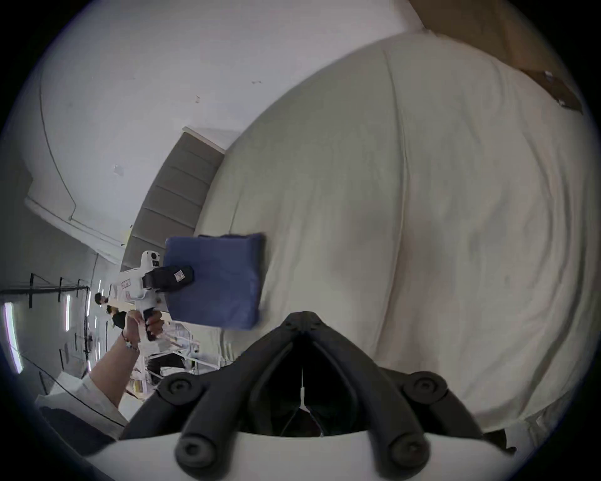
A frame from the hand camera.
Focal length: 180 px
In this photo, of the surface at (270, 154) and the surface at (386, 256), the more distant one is the surface at (270, 154).
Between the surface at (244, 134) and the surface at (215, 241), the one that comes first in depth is the surface at (215, 241).
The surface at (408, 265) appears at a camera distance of 17.2 cm.
